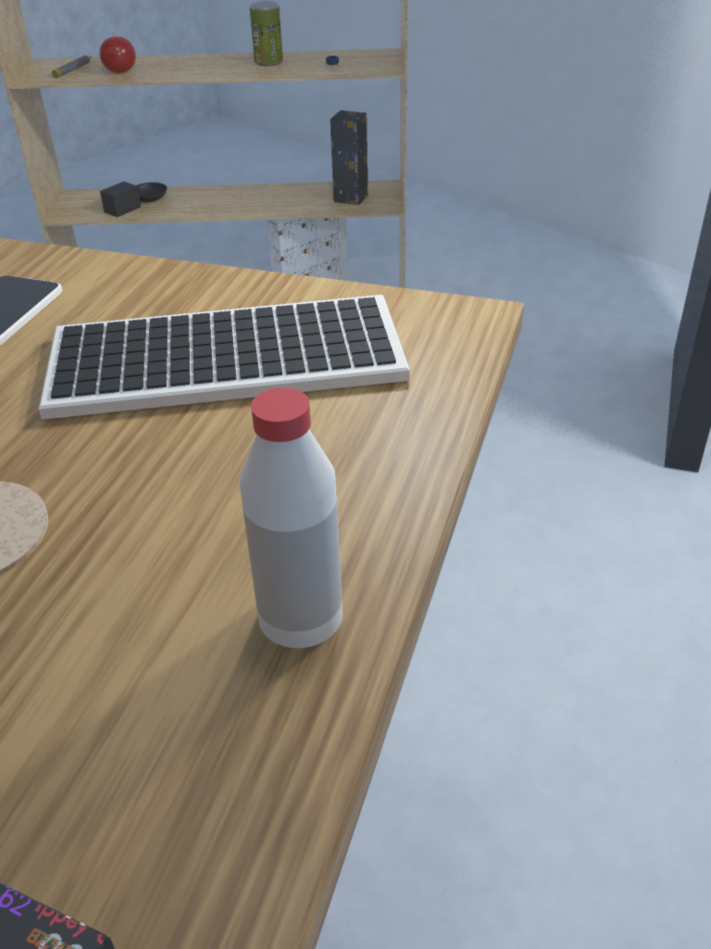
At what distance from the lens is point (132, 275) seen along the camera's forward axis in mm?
929

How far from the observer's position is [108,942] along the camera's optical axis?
337mm

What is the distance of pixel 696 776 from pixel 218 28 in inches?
128.02

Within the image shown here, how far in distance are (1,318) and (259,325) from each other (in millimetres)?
248

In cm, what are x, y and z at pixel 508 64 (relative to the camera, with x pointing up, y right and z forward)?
(121.3, 45.4, 271.1)

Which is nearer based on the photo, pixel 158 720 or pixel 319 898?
pixel 319 898

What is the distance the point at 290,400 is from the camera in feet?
1.543

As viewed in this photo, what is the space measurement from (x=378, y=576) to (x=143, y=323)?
36.5 centimetres

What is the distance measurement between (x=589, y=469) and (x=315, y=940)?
63.78 inches

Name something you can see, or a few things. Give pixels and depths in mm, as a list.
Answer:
- bottle [291, 523]: 485 mm

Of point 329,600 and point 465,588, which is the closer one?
point 329,600

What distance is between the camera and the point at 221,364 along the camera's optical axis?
2.506 feet

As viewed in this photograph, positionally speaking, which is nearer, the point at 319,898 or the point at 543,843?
the point at 319,898

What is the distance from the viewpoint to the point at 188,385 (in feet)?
2.450

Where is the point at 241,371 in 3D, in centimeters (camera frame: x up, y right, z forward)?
(8.5, -9.4, 75.5)

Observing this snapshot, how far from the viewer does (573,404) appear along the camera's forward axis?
7.021 ft

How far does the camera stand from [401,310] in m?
0.860

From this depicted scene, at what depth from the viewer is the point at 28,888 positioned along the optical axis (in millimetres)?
440
